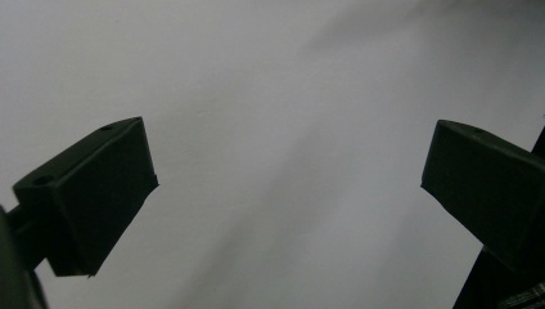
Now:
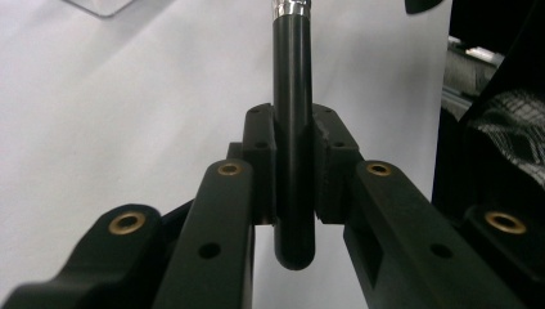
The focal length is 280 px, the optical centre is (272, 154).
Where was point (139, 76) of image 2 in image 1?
out of view
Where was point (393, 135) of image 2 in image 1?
[528, 38]
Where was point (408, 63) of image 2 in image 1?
out of view
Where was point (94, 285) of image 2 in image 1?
on the gripper
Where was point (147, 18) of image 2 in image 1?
out of view
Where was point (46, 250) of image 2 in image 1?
[237, 63]
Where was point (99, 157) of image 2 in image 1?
[270, 16]
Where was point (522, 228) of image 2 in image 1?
on the gripper
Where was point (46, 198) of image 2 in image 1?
[237, 34]
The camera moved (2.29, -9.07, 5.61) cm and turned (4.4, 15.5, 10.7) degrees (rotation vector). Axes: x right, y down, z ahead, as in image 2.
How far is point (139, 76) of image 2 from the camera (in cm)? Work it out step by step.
Same point in image 1: out of view, so can't triangulate
Depth ≈ 20.6 cm
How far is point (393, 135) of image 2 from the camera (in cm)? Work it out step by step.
Same point in image 1: (528, 38)
Lens distortion: small
With the camera's turn undone = (528, 38) rotated by (-4.4, -15.5, -10.7) degrees = (392, 49)
Disparity in y = 49 - 135 = -86 px
Pixels from centre = 49 - 154 = -105 px
Depth = (focal length * move down - pixels from centre * move ahead) / disparity = (280 * (-9.07) - (-105) * 5.61) / (-86) = (-2539.6 - (-589.05)) / (-86) = -1950.55 / (-86) = 22.7 cm
